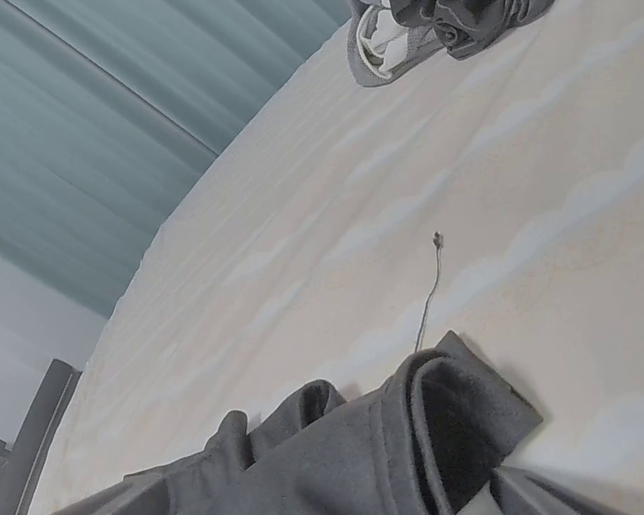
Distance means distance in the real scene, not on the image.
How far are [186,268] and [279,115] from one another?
1.393ft

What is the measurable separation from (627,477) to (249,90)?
66.00 inches

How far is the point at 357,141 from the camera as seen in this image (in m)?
0.314

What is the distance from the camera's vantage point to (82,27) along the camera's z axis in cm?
126.4

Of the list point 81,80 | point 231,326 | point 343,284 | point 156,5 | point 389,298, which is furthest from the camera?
point 81,80

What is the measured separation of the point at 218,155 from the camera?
168.6 centimetres

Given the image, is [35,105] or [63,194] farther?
[63,194]

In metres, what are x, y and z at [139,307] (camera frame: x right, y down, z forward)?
(-0.401, 0.105, 0.743)

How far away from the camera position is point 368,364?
15.3 centimetres

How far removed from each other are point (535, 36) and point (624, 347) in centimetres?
21.8

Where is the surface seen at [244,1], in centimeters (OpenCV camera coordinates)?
(-29.6, -100.9, 126.6)

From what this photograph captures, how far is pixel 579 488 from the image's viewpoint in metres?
0.070

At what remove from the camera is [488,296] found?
0.422 ft

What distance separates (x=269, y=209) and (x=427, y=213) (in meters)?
0.242

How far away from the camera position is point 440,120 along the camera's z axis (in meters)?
0.229

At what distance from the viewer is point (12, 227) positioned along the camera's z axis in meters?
1.904

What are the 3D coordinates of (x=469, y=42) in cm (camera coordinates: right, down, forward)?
(11.2, -16.7, 24.9)

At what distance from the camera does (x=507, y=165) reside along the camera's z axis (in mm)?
159

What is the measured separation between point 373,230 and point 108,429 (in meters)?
0.449

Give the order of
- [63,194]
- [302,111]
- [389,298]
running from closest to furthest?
[389,298] < [302,111] < [63,194]

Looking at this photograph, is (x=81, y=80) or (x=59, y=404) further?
(x=59, y=404)

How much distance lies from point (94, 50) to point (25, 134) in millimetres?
642

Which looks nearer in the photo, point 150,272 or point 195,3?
point 150,272
